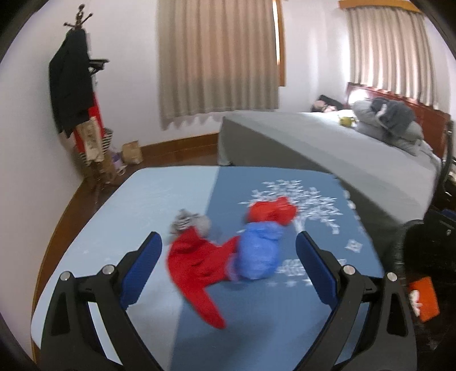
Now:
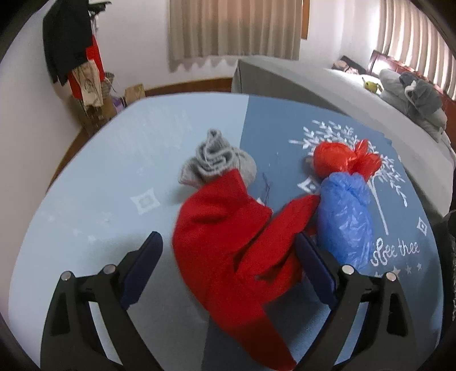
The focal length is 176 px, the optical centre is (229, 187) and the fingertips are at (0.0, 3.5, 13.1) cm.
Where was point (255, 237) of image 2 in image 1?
[206, 257]
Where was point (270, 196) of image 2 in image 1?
[219, 238]
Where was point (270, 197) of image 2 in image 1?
[220, 238]
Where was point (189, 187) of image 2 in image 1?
[175, 235]
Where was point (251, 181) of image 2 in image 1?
[206, 231]
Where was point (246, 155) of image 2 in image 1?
[203, 217]
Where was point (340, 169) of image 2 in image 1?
[260, 220]
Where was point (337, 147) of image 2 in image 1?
[262, 205]
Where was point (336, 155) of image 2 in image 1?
[258, 211]
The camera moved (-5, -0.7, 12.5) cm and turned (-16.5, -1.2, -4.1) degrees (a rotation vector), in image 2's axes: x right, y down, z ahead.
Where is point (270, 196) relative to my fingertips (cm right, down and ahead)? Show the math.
In image 1: (219, 238)
Lens distortion: small
Corrected for the turn = (219, 238) rotated by (16.5, 1.2, 4.1) degrees = (221, 185)
Parallax in x = 221 - 270 = -49 px
Pixels from centre = 221 - 229 = -8 px
Depth = (focal length * move right - pixels from centre * move ahead) / parallax = (176 * (-5) - (-8) * 12.5) / (-49) = (-880 - (-100)) / (-49) = -780 / (-49) = 15.9 cm
Right of the camera = (x - centre x) * depth / focal length = (270 - 229) * 15.9 / 176 = 3.7 cm
Down from the camera = (y - centre y) * depth / focal length = (196 - 187) * 15.9 / 176 = 0.8 cm
From the fingertips = (right, down, depth) - fingertips = (3.7, 0.8, 15.9) - (0.0, 3.5, 13.1) = (3.7, -2.7, 2.8) cm
Between the fingers? no
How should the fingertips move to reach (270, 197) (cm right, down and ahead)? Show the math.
In image 1: (220, 238)
Lens distortion: small
Corrected for the turn = (220, 238) rotated by (16.5, 1.2, 4.1) degrees = (222, 185)
Parallax in x = 222 - 270 = -48 px
Pixels from centre = 222 - 229 = -7 px
Depth = (focal length * move right - pixels from centre * move ahead) / parallax = (176 * (-5) - (-7) * 12.5) / (-48) = (-880 - (-87.5)) / (-48) = -792.5 / (-48) = 16.5 cm
Right of the camera = (x - centre x) * depth / focal length = (270 - 229) * 16.5 / 176 = 3.8 cm
Down from the camera = (y - centre y) * depth / focal length = (197 - 187) * 16.5 / 176 = 0.9 cm
From the fingertips = (right, down, depth) - fingertips = (3.8, 0.9, 16.5) - (0.0, 3.5, 13.1) = (3.8, -2.6, 3.4) cm
Between the fingers? no
